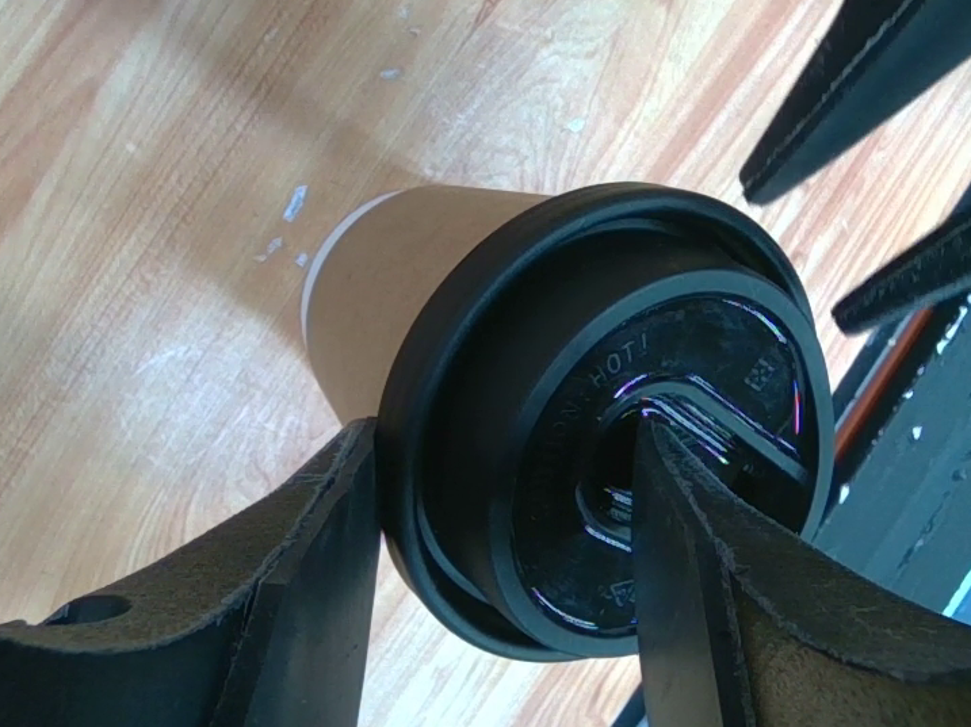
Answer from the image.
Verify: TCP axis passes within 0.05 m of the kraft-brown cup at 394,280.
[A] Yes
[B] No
[A]
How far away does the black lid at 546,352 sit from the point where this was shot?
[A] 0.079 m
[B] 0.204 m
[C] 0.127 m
[C]
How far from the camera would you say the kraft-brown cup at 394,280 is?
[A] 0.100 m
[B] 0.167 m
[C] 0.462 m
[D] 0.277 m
[B]
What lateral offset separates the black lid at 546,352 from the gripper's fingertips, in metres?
Right 0.006 m.
